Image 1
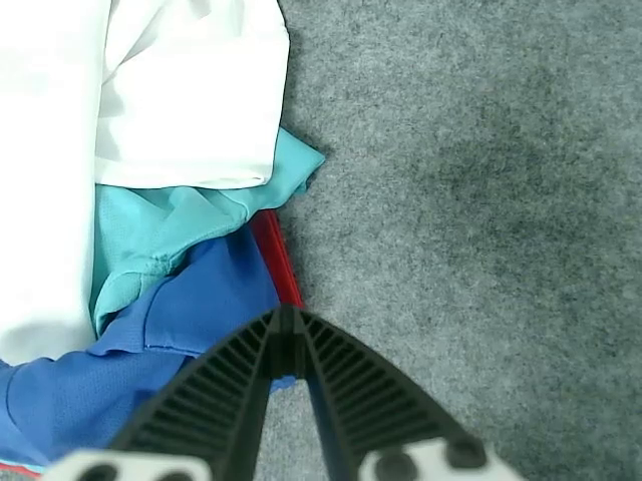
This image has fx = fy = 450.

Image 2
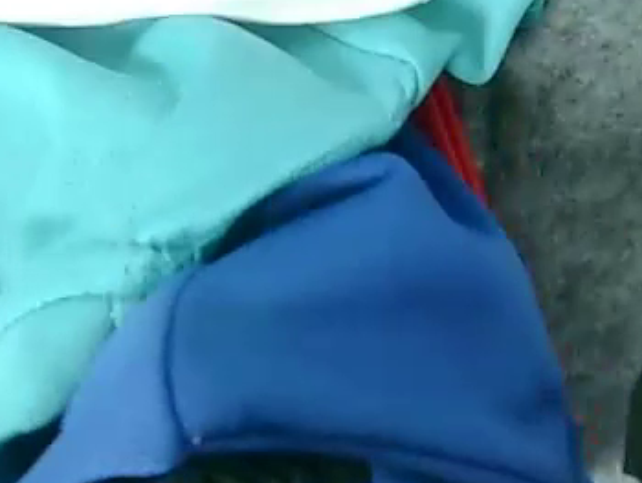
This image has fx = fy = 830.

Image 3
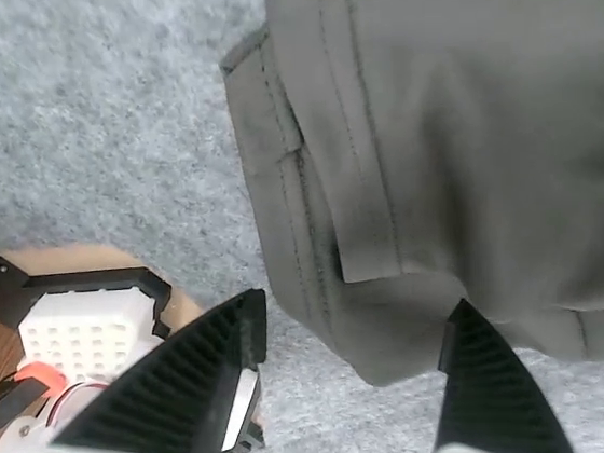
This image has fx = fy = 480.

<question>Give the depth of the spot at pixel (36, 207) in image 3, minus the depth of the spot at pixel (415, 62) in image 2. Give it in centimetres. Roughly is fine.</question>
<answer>4 centimetres</answer>
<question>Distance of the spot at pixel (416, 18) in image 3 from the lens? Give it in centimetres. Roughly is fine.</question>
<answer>11 centimetres</answer>
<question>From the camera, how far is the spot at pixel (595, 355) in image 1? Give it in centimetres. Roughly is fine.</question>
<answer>24 centimetres</answer>
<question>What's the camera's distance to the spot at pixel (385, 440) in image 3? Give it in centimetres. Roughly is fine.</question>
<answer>22 centimetres</answer>
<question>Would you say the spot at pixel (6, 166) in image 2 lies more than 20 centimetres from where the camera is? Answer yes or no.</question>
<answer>no</answer>
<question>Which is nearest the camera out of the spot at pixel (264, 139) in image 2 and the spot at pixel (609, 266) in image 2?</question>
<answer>the spot at pixel (264, 139) in image 2</answer>
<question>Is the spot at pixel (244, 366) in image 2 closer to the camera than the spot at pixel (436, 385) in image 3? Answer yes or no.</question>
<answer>yes</answer>
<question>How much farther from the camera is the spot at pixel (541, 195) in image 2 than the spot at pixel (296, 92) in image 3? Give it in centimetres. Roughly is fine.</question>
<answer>4 centimetres</answer>
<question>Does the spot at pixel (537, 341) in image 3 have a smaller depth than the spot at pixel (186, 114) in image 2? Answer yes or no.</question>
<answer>no</answer>
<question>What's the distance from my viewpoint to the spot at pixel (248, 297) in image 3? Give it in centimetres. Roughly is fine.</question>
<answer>13 centimetres</answer>
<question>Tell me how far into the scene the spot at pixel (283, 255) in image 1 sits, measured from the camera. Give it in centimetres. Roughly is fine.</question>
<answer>26 centimetres</answer>
